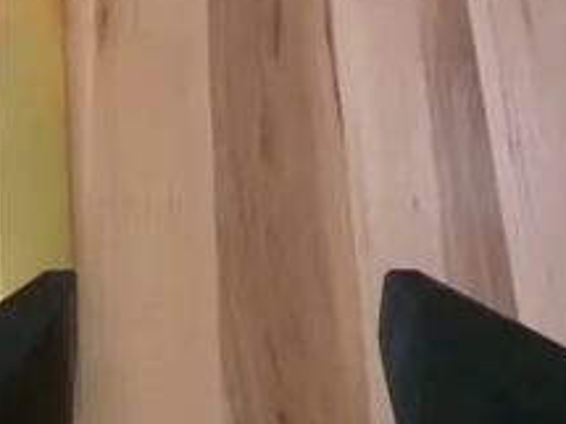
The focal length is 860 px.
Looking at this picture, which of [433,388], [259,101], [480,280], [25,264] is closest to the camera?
[433,388]

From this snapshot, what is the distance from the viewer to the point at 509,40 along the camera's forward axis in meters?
0.28

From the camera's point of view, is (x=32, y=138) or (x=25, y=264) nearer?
(x=25, y=264)

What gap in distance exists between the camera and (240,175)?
28.7 centimetres

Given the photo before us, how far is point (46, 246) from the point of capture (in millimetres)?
260

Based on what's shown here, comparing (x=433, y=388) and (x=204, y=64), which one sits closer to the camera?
(x=433, y=388)

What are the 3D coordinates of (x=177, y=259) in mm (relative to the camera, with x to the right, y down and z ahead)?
(-36, 15, 283)

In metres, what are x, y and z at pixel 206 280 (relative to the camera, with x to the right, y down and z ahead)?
(-0.026, 0.022, 0.279)

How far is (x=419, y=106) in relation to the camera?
11.14 inches

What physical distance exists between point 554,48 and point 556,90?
0.01m

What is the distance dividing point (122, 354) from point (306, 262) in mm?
67

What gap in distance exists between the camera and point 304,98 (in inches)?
11.44

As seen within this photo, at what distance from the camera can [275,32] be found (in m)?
0.30

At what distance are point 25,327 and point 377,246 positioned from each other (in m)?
0.20

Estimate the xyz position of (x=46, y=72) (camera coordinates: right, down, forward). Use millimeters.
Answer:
(-83, -49, 287)

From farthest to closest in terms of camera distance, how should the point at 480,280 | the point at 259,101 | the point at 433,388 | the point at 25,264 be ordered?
the point at 259,101 > the point at 480,280 > the point at 25,264 > the point at 433,388

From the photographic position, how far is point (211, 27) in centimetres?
30.5

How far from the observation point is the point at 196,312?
0.28m

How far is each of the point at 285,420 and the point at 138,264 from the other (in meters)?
0.07

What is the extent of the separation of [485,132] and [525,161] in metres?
0.01

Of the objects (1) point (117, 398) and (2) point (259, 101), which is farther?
(2) point (259, 101)

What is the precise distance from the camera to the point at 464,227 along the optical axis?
270mm

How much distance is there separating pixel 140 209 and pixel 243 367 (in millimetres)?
64
